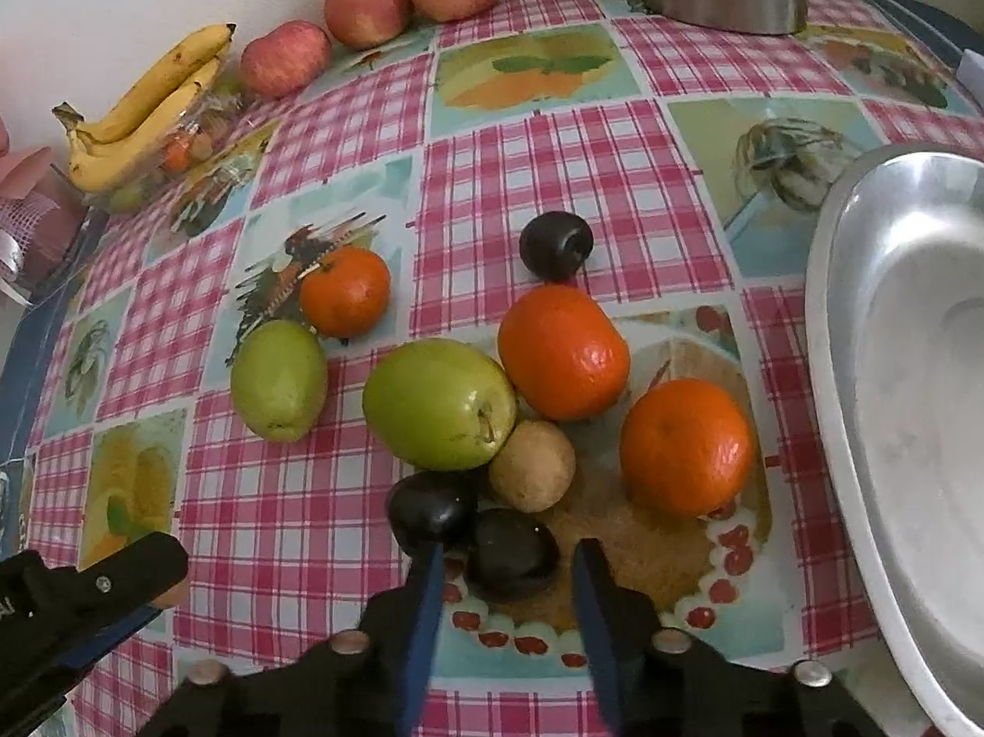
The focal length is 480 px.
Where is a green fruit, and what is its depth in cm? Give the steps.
Pixel: (442, 405)
Edges: (410, 462), (469, 345)
Apparent size = sqrt((469 - 410)^2 + (462 - 345)^2) = 131 px
Physical size: about 3.7 cm
Depth = focal length * physical size / apparent size = 480 * 3.7 / 131 = 13.6 cm
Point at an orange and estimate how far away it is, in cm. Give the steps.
Pixel: (568, 360)
Edges: (522, 296), (603, 410)
Apparent size = sqrt((603 - 522)^2 + (410 - 296)^2) = 140 px
Physical size: about 3.9 cm
Depth = focal length * physical size / apparent size = 480 * 3.9 / 140 = 13.4 cm
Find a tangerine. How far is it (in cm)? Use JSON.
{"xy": [342, 296], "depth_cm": 16.5}
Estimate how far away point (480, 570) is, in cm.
12.6
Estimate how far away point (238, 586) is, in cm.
16.6
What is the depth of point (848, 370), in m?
0.124
